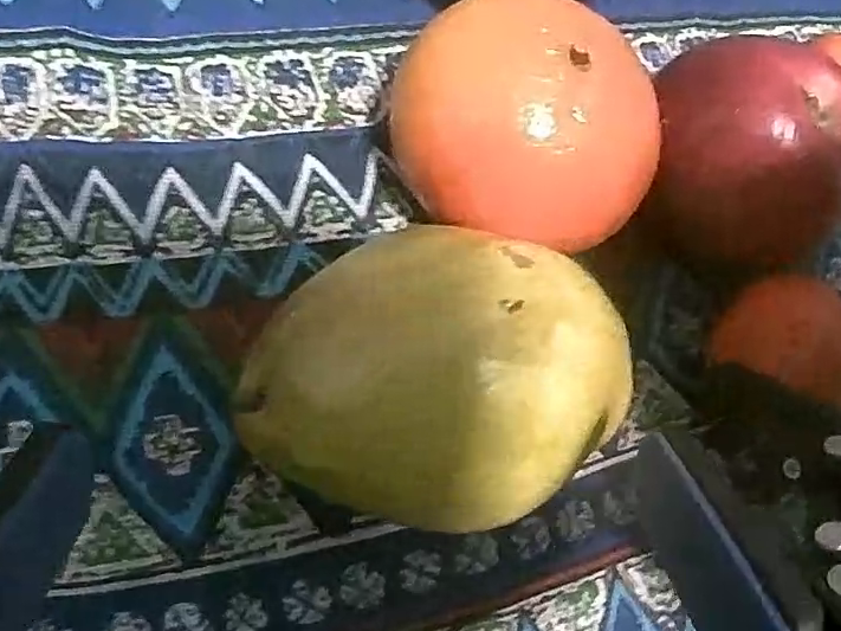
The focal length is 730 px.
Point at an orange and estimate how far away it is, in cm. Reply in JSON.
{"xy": [525, 120], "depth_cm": 14.8}
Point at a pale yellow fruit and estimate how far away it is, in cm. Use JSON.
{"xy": [446, 371], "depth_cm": 11.3}
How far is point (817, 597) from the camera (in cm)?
6.4
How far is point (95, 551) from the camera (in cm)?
13.4
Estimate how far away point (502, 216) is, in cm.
15.4
